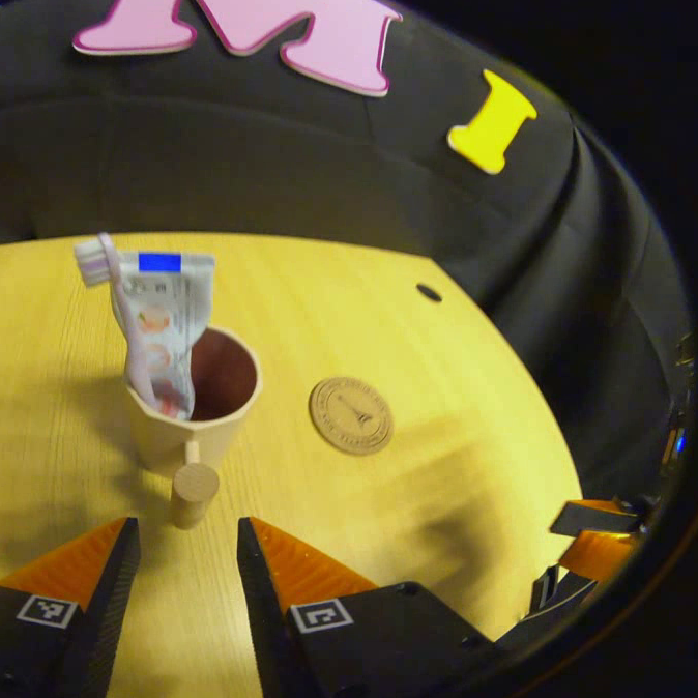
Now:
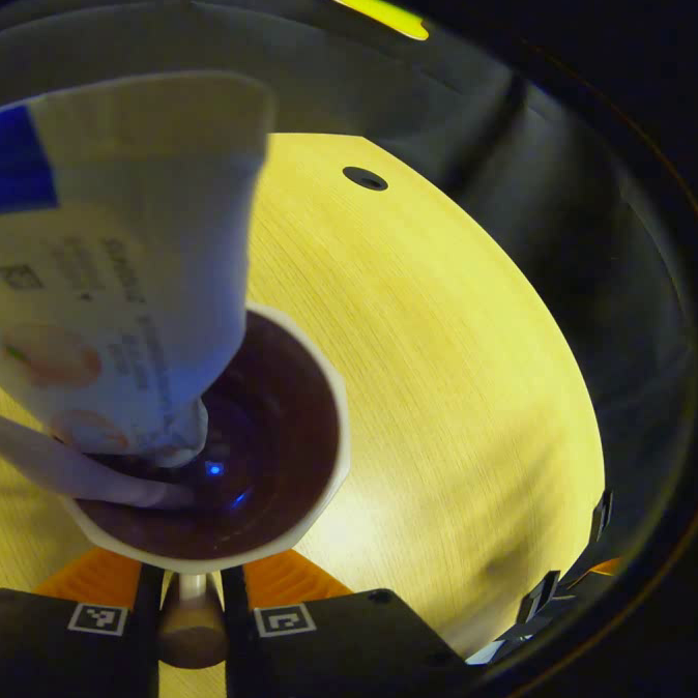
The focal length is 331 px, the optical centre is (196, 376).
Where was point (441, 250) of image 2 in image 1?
[469, 344]
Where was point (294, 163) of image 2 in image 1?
[387, 275]
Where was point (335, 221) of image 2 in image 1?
[413, 317]
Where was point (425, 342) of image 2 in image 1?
[456, 387]
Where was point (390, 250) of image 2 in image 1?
[440, 338]
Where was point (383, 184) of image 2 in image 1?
[440, 299]
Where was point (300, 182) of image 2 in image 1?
[390, 289]
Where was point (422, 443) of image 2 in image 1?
[455, 434]
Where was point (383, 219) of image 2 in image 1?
[438, 321]
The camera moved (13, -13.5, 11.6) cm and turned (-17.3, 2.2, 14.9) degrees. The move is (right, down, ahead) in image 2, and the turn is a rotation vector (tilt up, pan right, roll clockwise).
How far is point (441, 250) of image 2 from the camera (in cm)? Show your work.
Match in image 1: (469, 344)
Lens distortion: too large to triangulate
Depth ≈ 23.0 cm
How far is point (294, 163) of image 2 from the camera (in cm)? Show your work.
Match in image 1: (387, 275)
Lens distortion: too large to triangulate
Depth ≈ 26.2 cm
